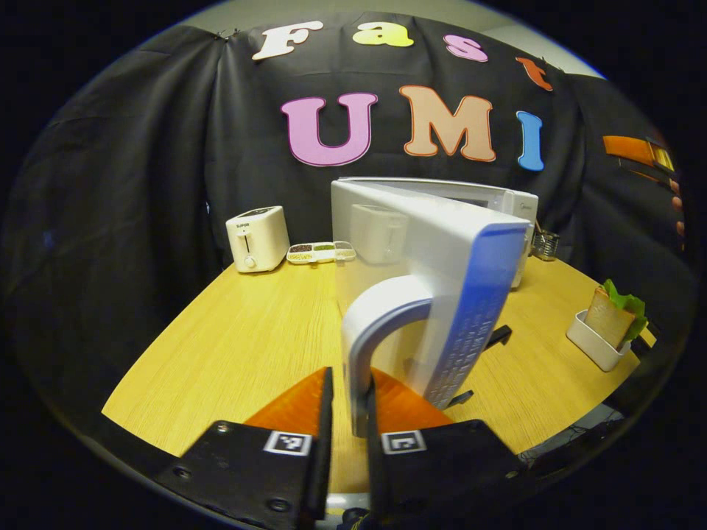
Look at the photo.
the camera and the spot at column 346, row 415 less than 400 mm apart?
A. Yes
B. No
A
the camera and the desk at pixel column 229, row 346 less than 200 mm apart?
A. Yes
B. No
B
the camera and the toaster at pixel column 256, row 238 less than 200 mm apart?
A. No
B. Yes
A
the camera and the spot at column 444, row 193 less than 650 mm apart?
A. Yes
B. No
A
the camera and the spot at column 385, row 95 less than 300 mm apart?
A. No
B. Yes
A
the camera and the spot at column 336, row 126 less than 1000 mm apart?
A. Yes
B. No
A
